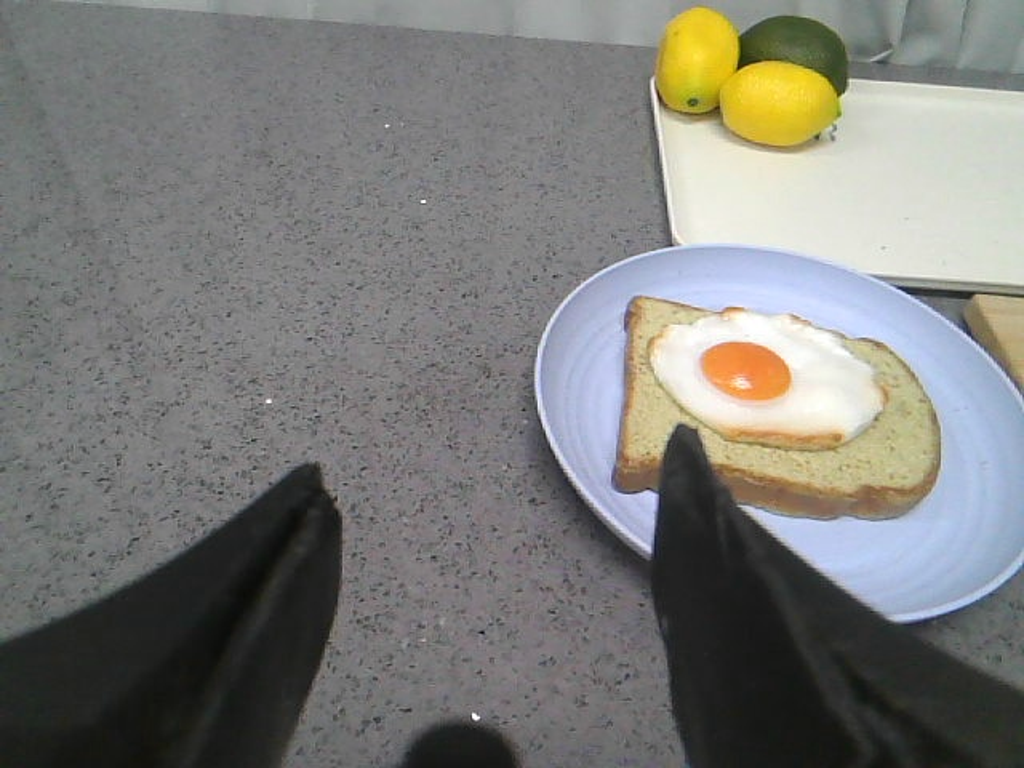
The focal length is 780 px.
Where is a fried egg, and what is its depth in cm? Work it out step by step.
Pixel: (773, 380)
Edge pixels: (651, 363), (883, 393)
Apparent size = sqrt((883 - 651)**2 + (393 - 363)**2) = 234 px
Real size ~ 10.3 cm
Depth = focal length * real size / apparent size = 780 * 10.3 / 234 = 34.3 cm
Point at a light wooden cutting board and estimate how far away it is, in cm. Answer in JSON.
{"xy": [994, 319], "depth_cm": 42.8}
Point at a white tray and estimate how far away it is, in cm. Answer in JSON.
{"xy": [912, 200], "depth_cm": 54.1}
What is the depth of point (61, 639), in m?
0.07
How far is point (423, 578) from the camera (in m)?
0.32
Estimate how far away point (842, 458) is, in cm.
34.1
